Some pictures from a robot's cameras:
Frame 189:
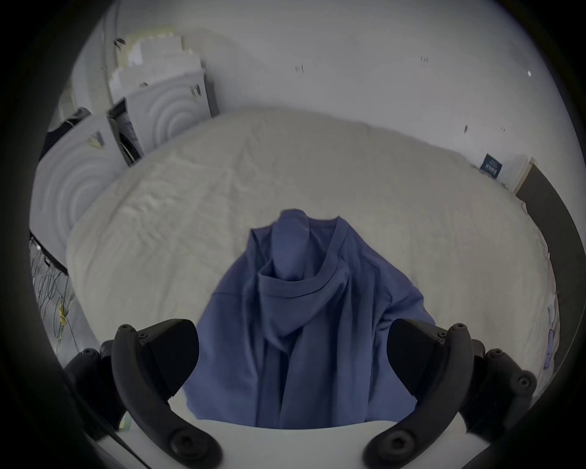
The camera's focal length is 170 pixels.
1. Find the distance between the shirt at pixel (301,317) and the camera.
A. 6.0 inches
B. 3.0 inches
A. 6.0 inches
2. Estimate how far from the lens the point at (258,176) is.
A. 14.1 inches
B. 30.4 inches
A. 14.1 inches
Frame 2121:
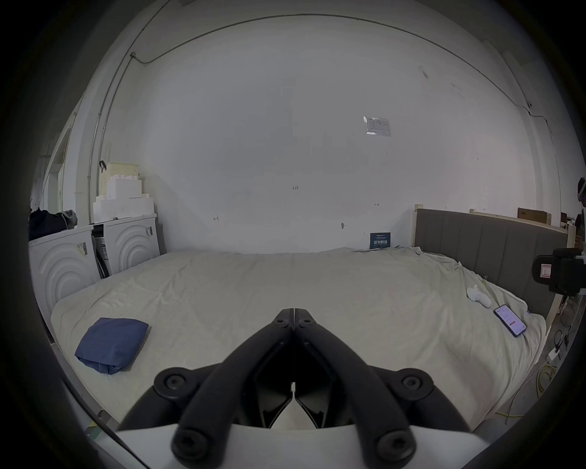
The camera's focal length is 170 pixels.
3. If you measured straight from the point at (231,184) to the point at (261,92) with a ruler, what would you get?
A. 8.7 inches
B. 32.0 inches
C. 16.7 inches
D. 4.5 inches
B. 32.0 inches
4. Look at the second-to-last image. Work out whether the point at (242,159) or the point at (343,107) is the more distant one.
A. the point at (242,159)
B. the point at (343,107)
B. the point at (343,107)
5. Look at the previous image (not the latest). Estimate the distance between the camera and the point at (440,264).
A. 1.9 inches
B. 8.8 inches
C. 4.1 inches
B. 8.8 inches
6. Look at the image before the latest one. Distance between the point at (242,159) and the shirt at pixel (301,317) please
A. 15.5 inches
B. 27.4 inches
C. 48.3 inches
A. 15.5 inches
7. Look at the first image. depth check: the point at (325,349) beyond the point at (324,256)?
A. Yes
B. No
B. No
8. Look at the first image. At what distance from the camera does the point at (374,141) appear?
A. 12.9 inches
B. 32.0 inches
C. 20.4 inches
C. 20.4 inches
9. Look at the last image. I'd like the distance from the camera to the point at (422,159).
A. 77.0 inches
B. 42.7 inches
B. 42.7 inches
